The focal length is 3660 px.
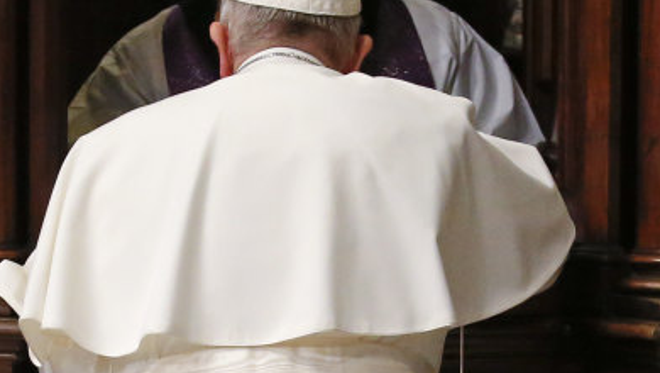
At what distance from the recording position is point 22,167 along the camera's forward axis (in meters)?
8.26

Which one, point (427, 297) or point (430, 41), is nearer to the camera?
point (427, 297)

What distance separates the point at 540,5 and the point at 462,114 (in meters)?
2.81

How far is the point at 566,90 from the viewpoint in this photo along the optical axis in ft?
28.8

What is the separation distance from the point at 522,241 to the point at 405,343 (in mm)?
312

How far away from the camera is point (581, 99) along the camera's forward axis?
8672 millimetres

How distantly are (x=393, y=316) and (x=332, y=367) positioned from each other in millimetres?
149

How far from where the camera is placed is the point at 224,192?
611cm

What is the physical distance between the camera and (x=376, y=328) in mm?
6038

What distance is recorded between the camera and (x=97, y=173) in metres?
6.28

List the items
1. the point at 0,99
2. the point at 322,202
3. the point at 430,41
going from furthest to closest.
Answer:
the point at 430,41, the point at 0,99, the point at 322,202

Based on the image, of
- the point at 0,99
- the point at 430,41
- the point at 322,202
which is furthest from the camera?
the point at 430,41

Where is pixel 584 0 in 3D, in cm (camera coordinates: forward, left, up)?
(864, -60, 44)

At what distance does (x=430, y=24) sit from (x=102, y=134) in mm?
3339

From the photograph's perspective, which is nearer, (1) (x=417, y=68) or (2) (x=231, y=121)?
(2) (x=231, y=121)

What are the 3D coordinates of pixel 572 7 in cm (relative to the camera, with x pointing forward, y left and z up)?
(871, -58, 42)

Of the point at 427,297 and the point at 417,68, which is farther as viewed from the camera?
the point at 417,68

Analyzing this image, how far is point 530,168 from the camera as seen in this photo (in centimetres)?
653

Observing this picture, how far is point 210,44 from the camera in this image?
9.70 m

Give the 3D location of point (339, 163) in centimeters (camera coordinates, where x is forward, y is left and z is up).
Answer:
(608, -2, 4)

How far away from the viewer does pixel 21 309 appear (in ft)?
21.4

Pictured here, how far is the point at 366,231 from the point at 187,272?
0.31 m

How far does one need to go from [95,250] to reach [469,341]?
2.20 meters
